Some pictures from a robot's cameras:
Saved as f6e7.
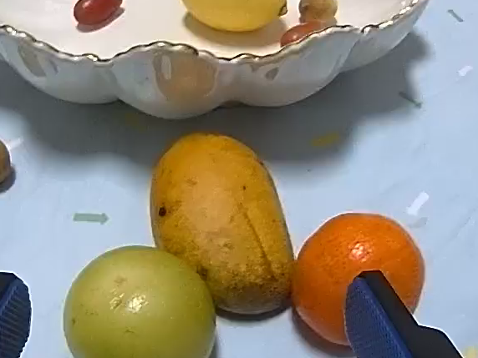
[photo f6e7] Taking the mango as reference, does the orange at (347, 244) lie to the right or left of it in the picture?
right
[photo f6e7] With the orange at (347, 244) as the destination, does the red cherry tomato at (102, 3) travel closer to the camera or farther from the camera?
closer
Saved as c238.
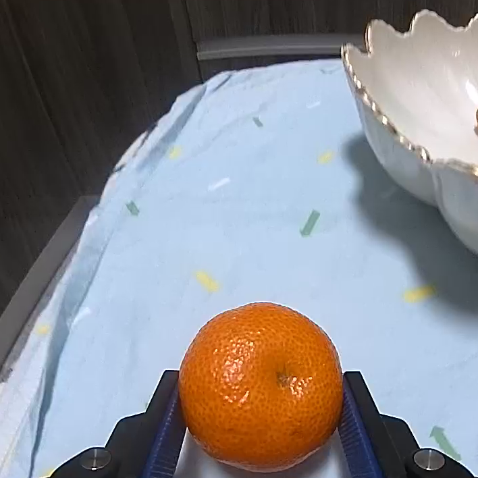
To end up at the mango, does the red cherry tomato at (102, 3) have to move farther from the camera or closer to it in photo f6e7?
closer
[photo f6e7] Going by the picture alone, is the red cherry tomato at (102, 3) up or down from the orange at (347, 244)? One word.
up
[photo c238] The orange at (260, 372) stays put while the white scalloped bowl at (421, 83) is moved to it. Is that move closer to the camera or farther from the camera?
closer
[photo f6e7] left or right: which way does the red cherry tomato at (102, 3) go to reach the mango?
right
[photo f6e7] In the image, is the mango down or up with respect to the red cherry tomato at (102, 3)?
down
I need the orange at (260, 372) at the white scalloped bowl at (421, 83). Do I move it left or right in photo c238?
right
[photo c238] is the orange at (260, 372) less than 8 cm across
yes
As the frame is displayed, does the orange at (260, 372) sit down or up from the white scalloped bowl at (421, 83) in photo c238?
down
